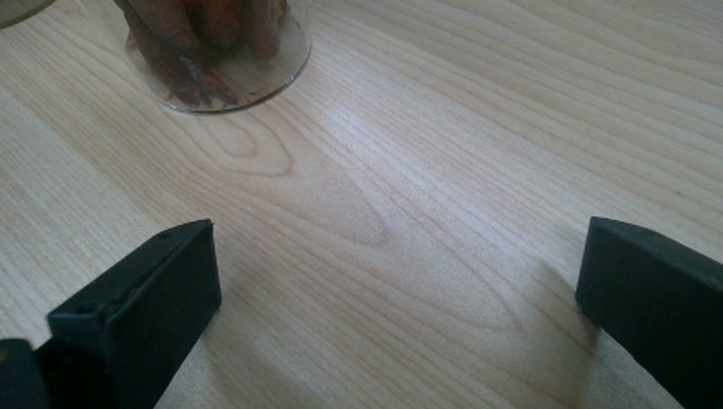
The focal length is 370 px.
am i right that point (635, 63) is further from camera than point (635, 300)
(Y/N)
Y
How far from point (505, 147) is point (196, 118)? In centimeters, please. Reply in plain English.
Roughly 10.0cm in a straight line.
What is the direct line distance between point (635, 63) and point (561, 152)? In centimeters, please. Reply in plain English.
Estimated: 5.2cm.
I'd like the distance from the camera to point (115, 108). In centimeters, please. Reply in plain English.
Somewhere near 12.4cm.
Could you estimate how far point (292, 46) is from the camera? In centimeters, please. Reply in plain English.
That's 12.3cm.
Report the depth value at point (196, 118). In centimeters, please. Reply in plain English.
Approximately 12.2cm.
